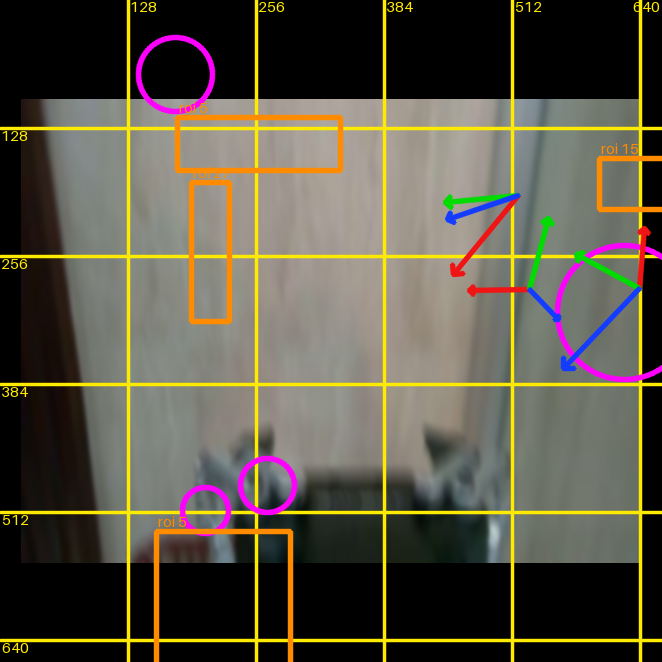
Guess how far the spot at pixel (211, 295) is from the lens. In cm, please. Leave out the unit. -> 37.7
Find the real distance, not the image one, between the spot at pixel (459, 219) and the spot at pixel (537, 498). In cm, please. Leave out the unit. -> 32.6
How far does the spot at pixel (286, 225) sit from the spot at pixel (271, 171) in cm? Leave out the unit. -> 4.8
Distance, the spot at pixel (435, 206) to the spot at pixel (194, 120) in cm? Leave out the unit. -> 28.9
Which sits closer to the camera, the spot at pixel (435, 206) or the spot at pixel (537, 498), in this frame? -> spot at pixel (435, 206)
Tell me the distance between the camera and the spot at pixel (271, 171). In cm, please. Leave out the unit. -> 36.0
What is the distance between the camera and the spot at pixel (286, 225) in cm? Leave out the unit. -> 37.1
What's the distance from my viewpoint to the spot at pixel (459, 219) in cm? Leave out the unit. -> 38.5
